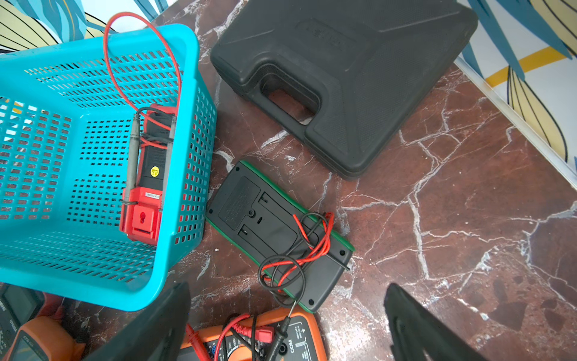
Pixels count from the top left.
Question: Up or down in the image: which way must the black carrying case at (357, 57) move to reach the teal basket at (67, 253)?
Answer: Down

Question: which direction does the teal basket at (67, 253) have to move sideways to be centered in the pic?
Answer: Right

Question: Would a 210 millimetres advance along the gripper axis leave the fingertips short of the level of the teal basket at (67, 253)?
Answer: No

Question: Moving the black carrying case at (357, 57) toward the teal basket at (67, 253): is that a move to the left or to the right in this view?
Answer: Left

